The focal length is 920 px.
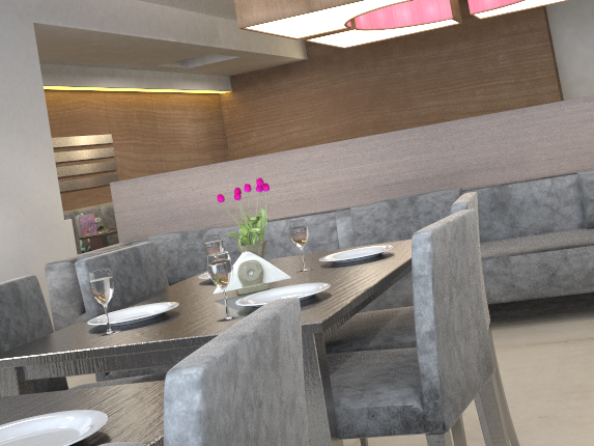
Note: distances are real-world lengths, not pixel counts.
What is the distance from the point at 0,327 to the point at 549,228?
10.5 ft

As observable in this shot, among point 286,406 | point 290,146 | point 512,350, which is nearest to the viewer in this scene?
point 286,406

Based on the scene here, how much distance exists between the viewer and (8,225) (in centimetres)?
575

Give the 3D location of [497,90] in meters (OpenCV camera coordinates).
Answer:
(2.37, -1.56, 10.69)

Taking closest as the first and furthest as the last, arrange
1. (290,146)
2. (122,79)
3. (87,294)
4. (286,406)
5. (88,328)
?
(286,406) < (88,328) < (87,294) < (122,79) < (290,146)

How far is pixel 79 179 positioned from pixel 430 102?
443 centimetres

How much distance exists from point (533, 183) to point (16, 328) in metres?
3.17

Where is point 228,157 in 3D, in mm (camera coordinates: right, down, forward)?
(-889, -859, 11944)

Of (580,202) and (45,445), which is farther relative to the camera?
(580,202)

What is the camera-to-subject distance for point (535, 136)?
16.2 feet

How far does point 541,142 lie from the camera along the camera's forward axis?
4.93 metres

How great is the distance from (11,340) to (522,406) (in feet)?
5.58

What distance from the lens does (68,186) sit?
8.57 metres

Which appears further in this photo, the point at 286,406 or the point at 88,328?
the point at 88,328

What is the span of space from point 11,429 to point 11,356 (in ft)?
2.44

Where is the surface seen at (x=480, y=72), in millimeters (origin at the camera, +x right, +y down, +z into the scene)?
(2187, -1788, 10736)

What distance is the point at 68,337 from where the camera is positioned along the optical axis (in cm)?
213

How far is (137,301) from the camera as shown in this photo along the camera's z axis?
101 inches

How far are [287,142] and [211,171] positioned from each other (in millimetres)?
6113

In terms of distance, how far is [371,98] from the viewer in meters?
11.2

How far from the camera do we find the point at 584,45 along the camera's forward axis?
10.8 m

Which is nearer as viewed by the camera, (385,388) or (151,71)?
(385,388)

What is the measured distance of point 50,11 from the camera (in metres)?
6.39
